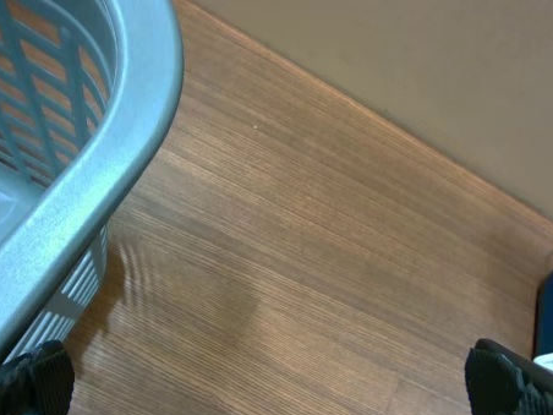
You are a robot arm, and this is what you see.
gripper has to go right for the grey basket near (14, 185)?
No
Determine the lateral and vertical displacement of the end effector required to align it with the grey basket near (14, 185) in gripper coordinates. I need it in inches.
left: 9.0 and down: 2.1
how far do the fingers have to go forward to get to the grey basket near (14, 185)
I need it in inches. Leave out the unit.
10.1
